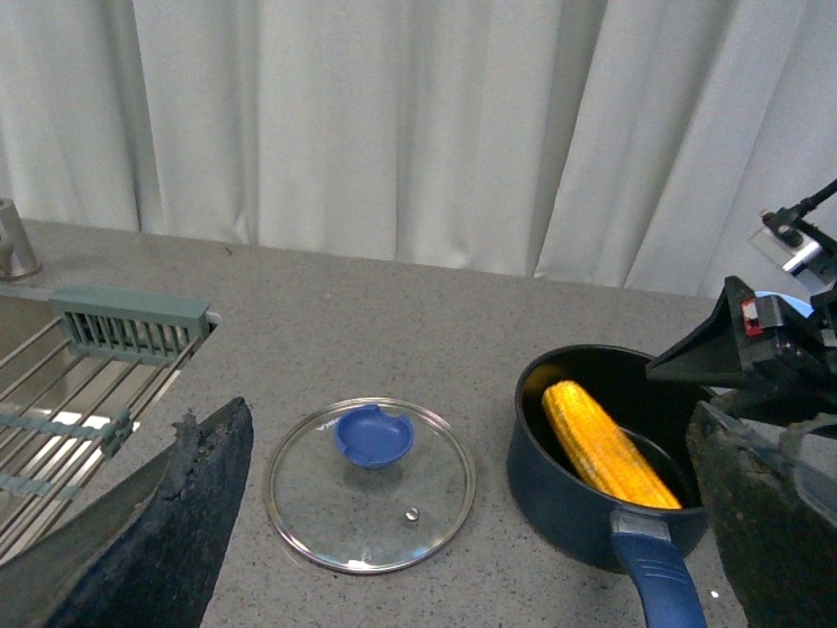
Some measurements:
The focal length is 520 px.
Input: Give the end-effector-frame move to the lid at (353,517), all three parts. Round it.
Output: You'd move 6 centimeters left, 25 centimeters down and 19 centimeters forward.
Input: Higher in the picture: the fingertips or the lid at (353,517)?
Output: In the picture, the fingertips appear higher than the lid at (353,517).
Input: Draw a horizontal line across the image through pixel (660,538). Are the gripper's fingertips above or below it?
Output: In the image, the gripper's fingertips are above pixel (660,538).
